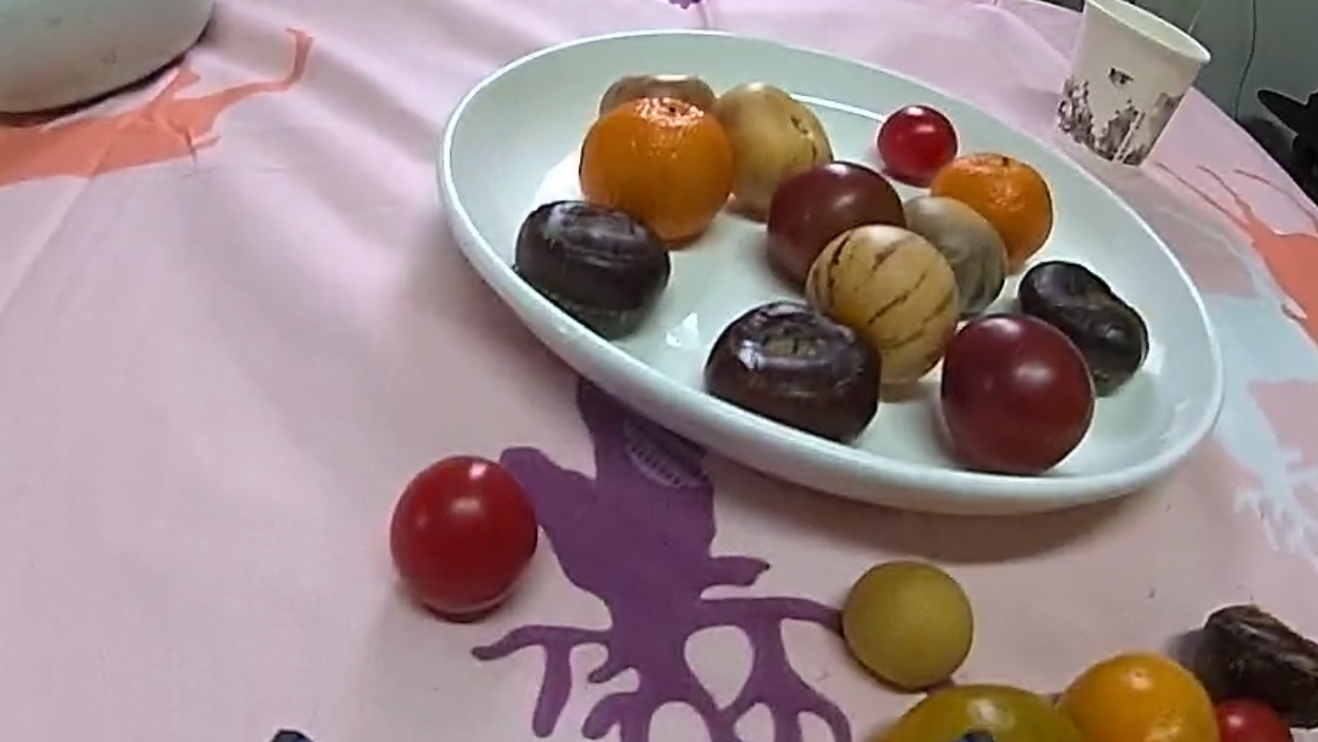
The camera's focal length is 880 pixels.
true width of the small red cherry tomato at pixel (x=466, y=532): 1 in.
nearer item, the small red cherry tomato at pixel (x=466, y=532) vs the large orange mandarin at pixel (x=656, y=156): The small red cherry tomato.
